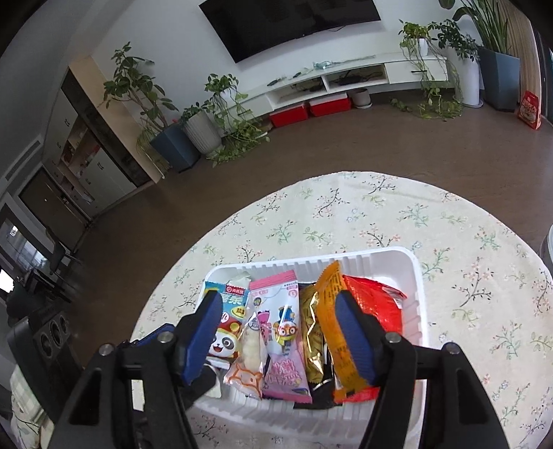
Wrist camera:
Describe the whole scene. A black robot gripper reaches over a white plastic bin of colourful snack packets on a pale, patterned table. Behind it is a living area with a brown floor, a low white cabinet and several leafy potted plants.
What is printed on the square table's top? The table is actually rounded rather than square, and its top has a pattern of small sprigs and branches.
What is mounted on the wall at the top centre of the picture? It is a dark flat screen that looks like a television.
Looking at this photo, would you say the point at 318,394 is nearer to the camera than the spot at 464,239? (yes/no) yes
